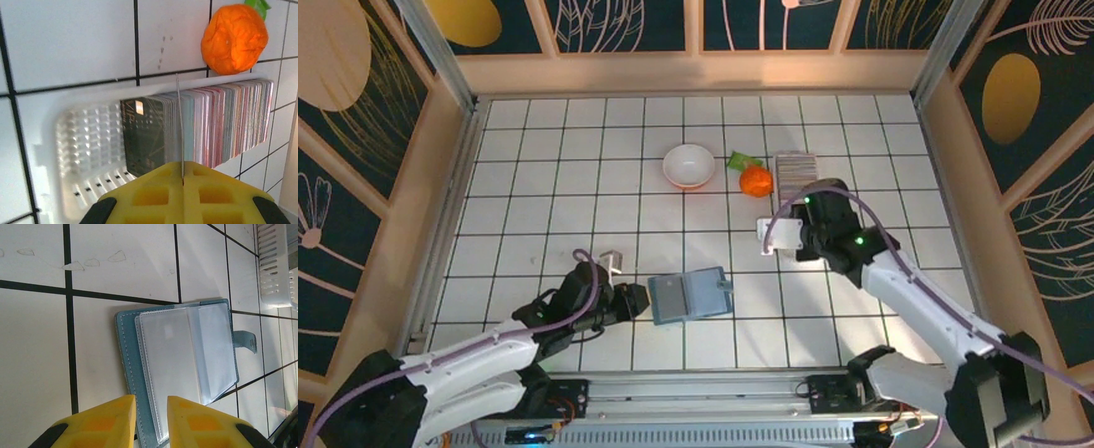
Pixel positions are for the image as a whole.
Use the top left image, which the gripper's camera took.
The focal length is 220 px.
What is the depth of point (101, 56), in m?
0.185
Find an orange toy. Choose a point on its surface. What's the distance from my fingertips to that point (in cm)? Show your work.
Where the fingertips would meet: at (182, 173), depth ≈ 9.3 cm
Orange toy: at (234, 38), depth ≈ 22.0 cm
Forward = object depth − fingertip depth = 22.0 − 9.3 = 12.7 cm
Right of the fingertips ≈ 5.5 cm
Down from the fingertips ≈ -9.0 cm
Distance = √(forward² + right² + down²) = √(12.7² + 5.5² + (-9.0)²) = 16.5 cm
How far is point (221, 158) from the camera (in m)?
0.235
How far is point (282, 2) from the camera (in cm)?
35.8
